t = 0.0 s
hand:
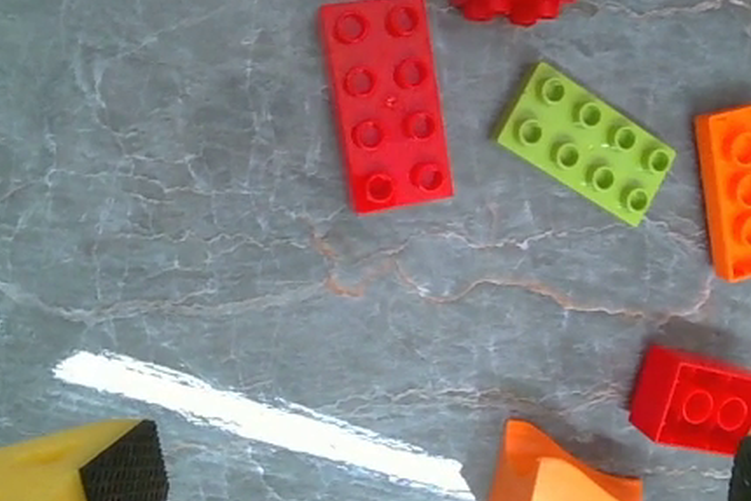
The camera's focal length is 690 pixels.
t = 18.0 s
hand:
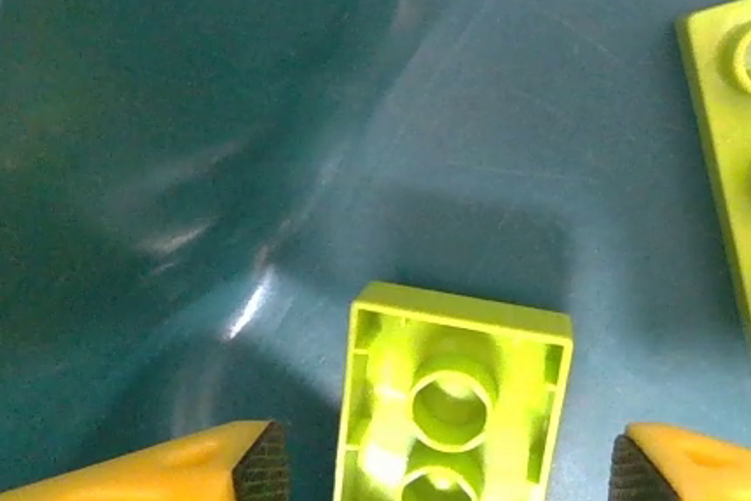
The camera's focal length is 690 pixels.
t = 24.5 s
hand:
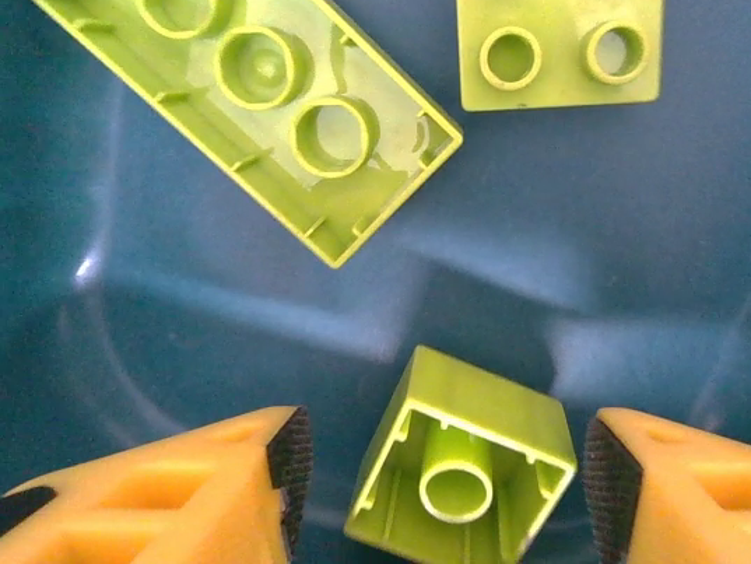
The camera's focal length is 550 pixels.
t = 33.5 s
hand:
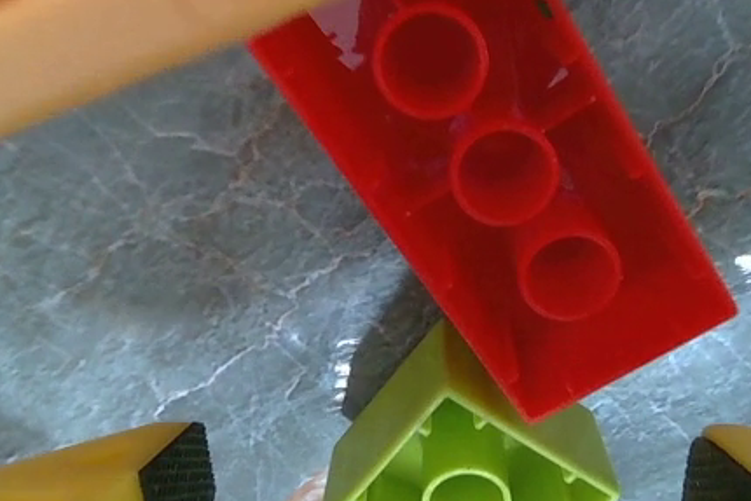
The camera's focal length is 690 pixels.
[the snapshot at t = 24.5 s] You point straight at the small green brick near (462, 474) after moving 0.3 cm to the right and 1.3 cm down.
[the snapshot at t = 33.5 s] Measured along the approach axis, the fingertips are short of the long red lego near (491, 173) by 0.8 cm.
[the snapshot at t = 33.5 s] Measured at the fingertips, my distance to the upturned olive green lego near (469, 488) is 1.2 cm.
